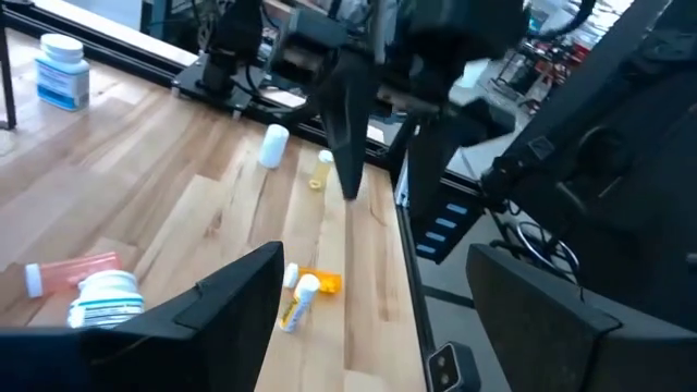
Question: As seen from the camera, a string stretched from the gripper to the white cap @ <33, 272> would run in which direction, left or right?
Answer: left

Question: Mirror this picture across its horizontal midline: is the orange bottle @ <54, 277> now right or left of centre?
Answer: left

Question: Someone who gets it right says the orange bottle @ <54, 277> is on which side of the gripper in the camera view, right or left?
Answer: left

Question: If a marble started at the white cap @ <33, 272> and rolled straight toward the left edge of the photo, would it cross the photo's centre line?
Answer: no

